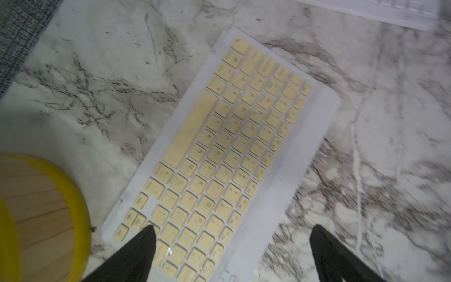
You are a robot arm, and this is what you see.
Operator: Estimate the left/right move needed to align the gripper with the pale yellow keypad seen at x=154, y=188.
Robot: Left 7.8 centimeters.
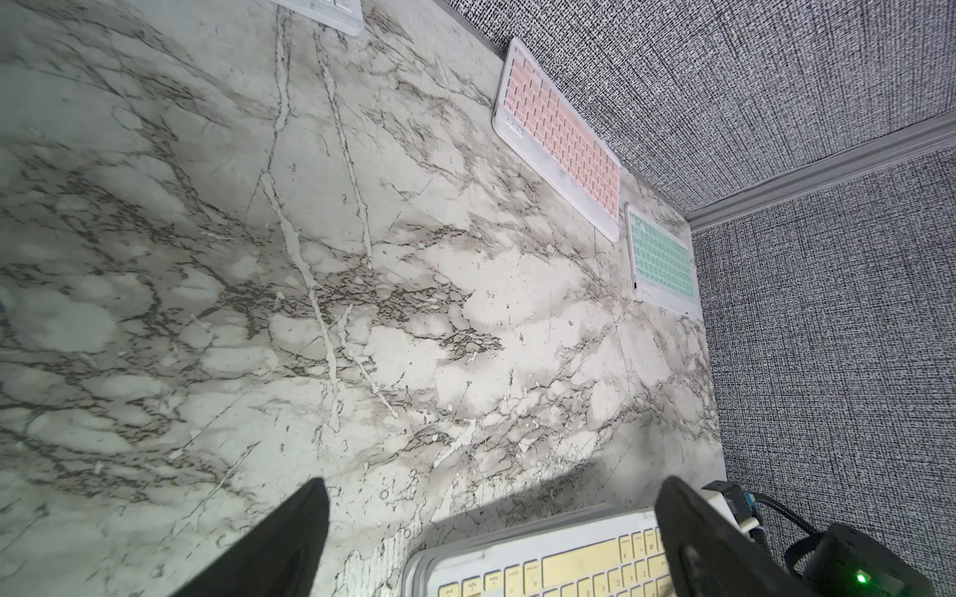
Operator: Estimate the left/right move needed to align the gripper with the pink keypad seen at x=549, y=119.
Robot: Right 7.9 centimeters.
